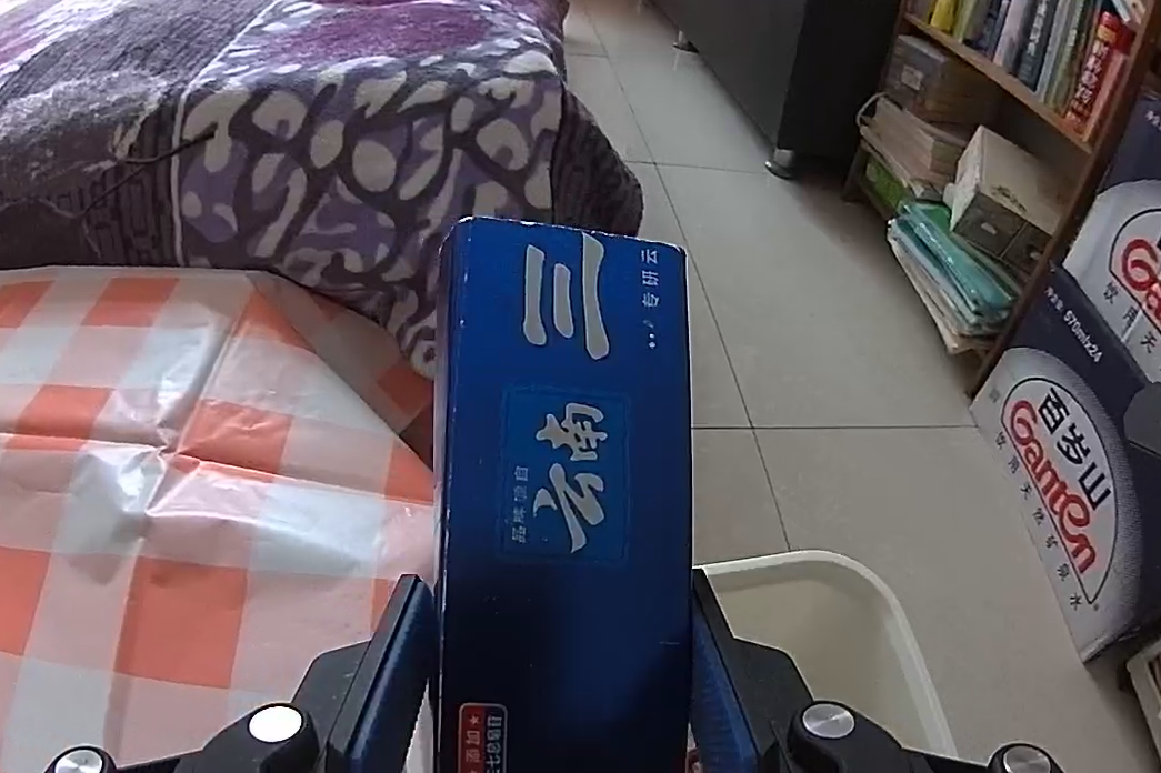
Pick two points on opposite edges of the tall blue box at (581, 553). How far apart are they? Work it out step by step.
Real span: about 4.0 cm
Edges: (439, 552), (690, 554)
Span in the image = sqrt((690 - 439)^2 + (554 - 552)^2) = 251 px
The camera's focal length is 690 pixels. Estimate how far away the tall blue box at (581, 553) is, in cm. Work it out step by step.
Distance = focal length * real span / span in the image = 690 * 4.0 / 251 = 11.0 cm
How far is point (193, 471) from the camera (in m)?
0.307
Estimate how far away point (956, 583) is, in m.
0.596
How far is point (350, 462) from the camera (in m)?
0.347
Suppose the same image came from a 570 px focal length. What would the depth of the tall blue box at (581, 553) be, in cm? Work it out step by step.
Distance = focal length * real span / span in the image = 570 * 4.0 / 251 = 9.1 cm
